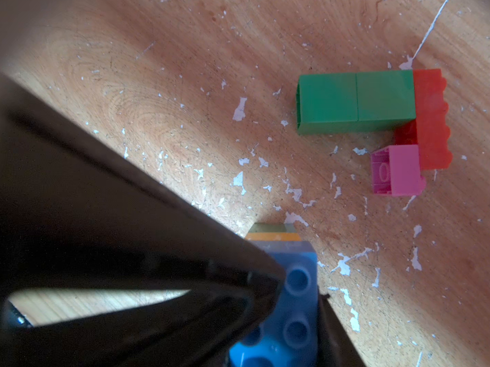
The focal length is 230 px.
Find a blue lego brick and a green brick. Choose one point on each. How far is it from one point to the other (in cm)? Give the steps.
Blue lego brick: pixel (273, 357), depth ~ 7.5 cm
Green brick: pixel (346, 103), depth ~ 15.2 cm
Offset across the image ~ 11.2 cm
Depth offset = 15.2 - 7.5 = 7.7 cm
Total distance = sqrt(offset across the image**2 + depth offset**2) = sqrt(11.2**2 + 7.7**2) = 13.6 cm
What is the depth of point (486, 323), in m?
0.171
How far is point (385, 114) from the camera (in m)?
0.152
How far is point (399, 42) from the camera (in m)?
0.186
